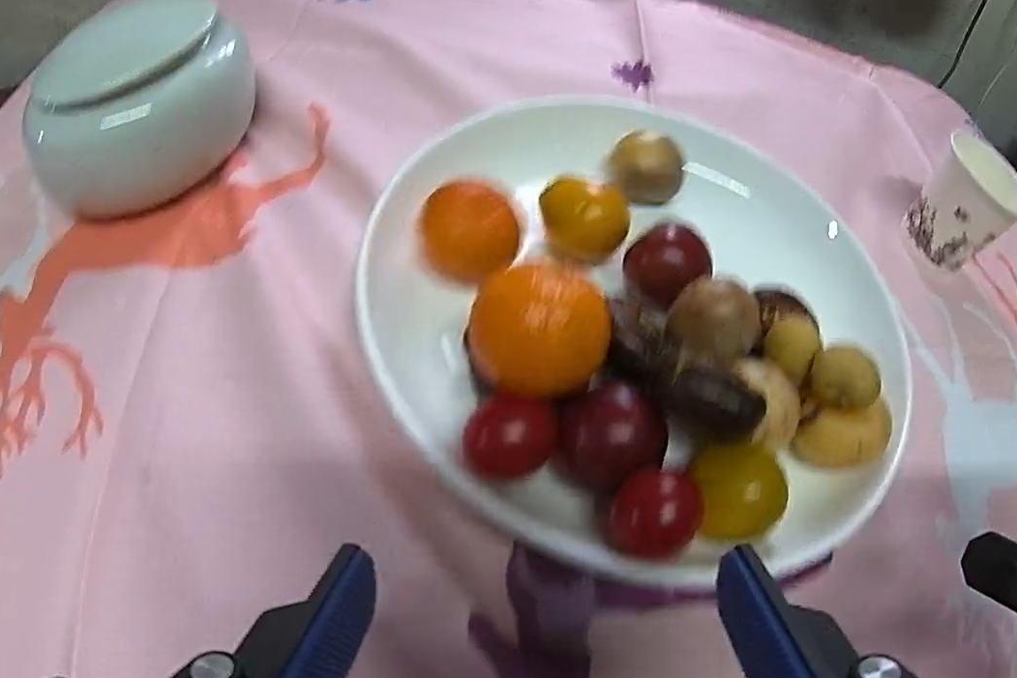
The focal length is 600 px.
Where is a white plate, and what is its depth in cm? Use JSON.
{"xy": [766, 229], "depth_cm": 30.4}
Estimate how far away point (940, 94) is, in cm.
46.8
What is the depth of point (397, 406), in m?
0.194
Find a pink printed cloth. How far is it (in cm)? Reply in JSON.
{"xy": [110, 443], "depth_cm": 19.4}
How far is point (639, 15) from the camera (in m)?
0.393
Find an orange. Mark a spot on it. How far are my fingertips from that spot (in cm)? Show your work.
Where the fingertips would meet: pixel (543, 553), depth ≈ 13.1 cm
Orange: pixel (541, 325), depth ≈ 18.1 cm
Ahead = object depth - fingertip depth = 18.1 - 13.1 = 5.0 cm
Right of the fingertips ≈ -0.1 cm
Down from the fingertips ≈ -5.7 cm
Distance = sqrt(ahead^2 + right^2 + down^2) = sqrt(5.0^2 + (-0.1)^2 + (-5.7)^2) = 7.6 cm
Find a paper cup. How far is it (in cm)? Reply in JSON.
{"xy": [976, 194], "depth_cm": 27.2}
